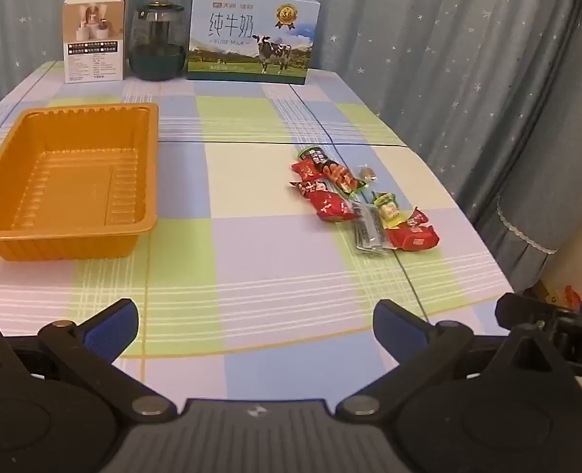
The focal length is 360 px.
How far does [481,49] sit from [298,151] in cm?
96.9

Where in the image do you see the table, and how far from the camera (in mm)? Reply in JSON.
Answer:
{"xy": [246, 257], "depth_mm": 394}

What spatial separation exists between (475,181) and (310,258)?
1.39 m

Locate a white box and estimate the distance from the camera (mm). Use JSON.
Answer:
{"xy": [95, 38], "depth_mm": 577}

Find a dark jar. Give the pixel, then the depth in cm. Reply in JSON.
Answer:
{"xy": [158, 43], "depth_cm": 63.4}

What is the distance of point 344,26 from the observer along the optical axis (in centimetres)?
89.7

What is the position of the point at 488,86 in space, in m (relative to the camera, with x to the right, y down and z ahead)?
(0.748, -0.535, 1.101)

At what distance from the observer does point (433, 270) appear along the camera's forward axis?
438mm

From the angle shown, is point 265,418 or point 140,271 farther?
point 140,271

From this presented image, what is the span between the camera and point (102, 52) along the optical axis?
1.982 ft

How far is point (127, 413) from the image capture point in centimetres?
5.6

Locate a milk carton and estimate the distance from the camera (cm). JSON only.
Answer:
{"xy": [254, 36], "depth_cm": 68.4}

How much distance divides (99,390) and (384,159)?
2.015 ft

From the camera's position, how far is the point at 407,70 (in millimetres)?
1099

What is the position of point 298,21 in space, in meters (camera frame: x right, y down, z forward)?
(0.027, -0.466, 0.683)

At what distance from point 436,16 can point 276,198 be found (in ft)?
3.22

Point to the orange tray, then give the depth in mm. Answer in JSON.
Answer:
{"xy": [61, 183], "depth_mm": 409}

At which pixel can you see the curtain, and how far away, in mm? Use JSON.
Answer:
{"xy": [410, 7], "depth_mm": 874}

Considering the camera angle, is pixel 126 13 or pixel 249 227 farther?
pixel 126 13

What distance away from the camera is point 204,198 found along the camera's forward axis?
0.45 meters

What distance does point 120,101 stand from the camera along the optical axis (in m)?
0.59

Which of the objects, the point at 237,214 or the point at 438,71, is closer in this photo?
the point at 237,214

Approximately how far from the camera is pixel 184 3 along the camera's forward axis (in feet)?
2.24
